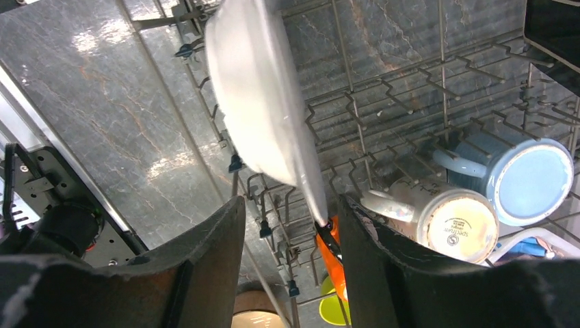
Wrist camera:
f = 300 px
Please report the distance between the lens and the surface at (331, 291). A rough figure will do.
48 centimetres
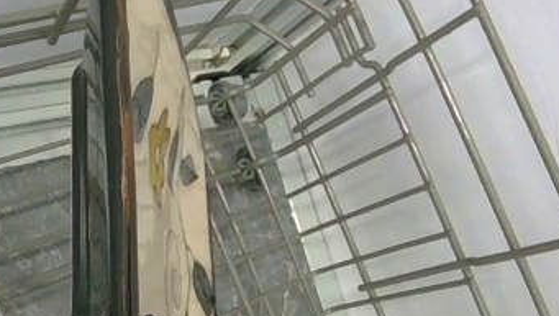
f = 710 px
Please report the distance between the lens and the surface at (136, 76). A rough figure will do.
15 centimetres
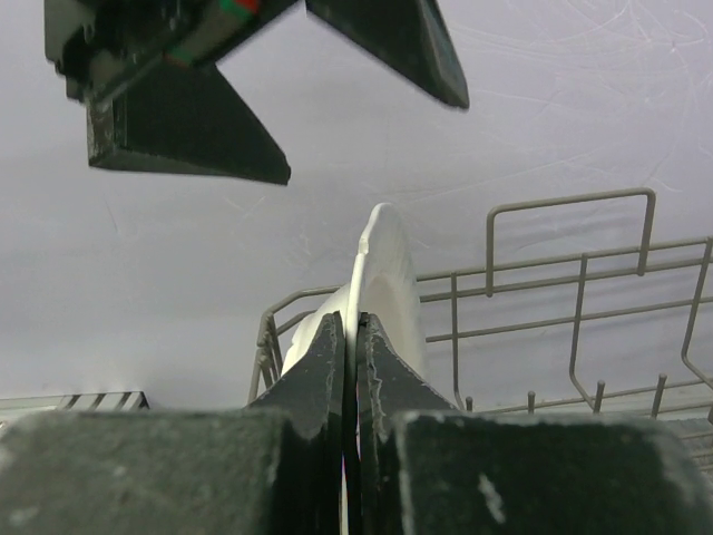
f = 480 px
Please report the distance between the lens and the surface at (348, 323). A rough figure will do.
13 centimetres
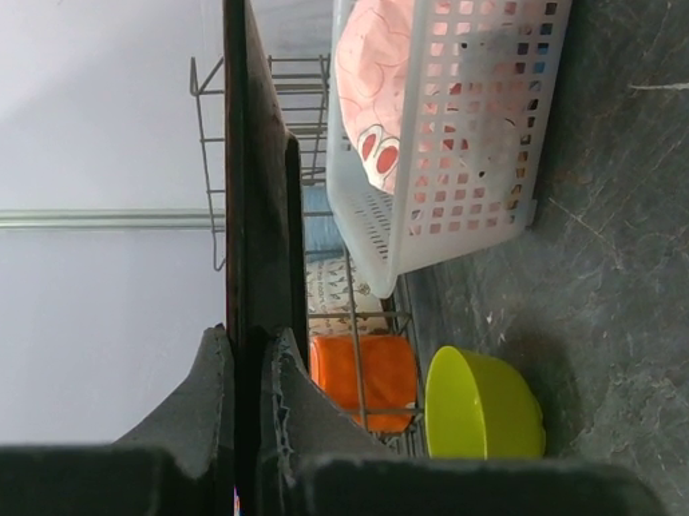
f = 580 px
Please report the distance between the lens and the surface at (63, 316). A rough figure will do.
97 centimetres
